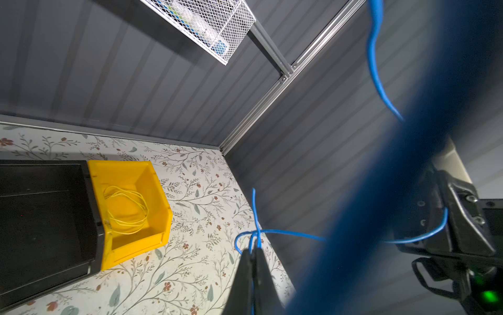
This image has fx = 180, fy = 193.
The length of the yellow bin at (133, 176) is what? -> roughly 18.2 centimeters
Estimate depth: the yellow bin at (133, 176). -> roughly 42.4 centimeters
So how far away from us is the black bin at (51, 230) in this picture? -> roughly 29.8 centimeters
